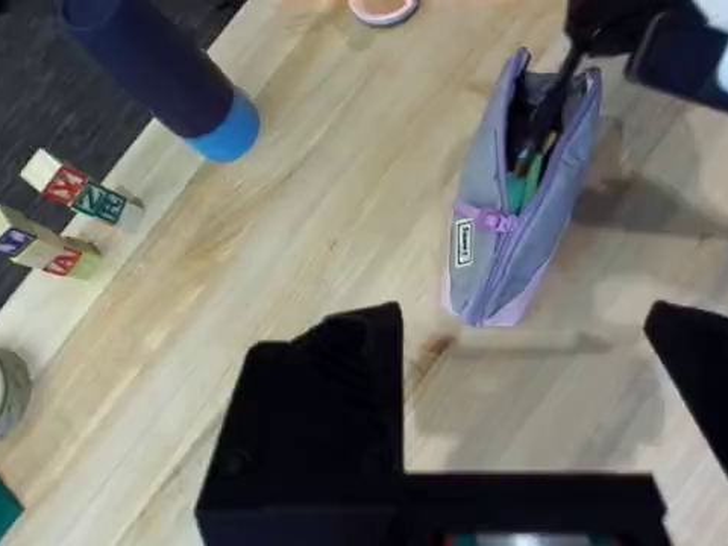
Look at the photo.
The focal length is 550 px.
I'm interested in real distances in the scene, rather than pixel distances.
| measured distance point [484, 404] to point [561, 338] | 8.6 cm. |
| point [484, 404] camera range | 46.5 cm. |
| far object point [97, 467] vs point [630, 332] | Point [97, 467]. |
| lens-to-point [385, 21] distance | 55.8 cm. |
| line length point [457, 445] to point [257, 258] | 25.9 cm. |
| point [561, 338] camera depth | 46.0 cm. |
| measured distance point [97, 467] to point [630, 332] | 50.5 cm. |
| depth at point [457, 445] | 46.3 cm. |
